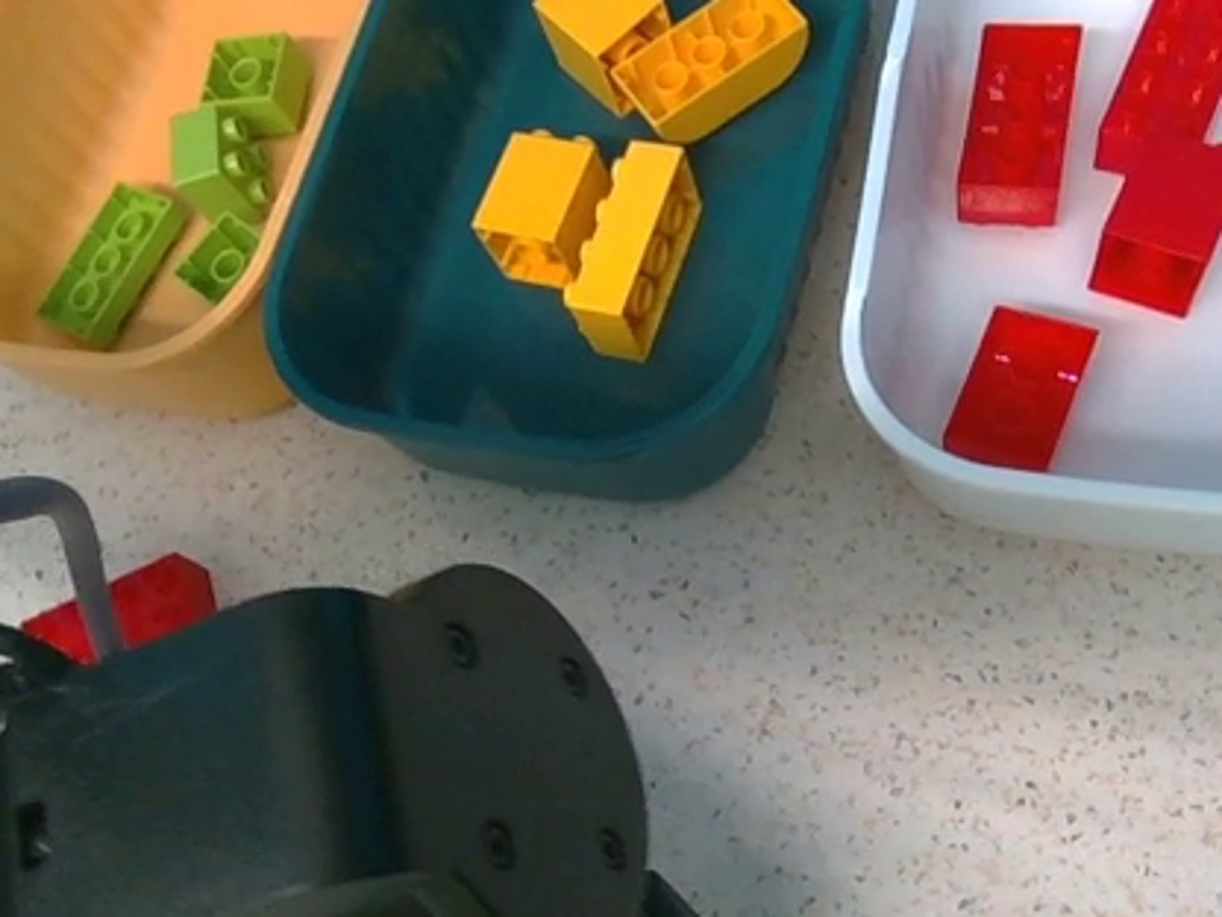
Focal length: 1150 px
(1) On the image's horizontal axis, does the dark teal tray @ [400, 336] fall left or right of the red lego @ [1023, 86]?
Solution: left
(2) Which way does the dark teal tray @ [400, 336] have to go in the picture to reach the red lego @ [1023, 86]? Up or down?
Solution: up
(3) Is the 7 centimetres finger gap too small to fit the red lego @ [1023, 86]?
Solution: nope
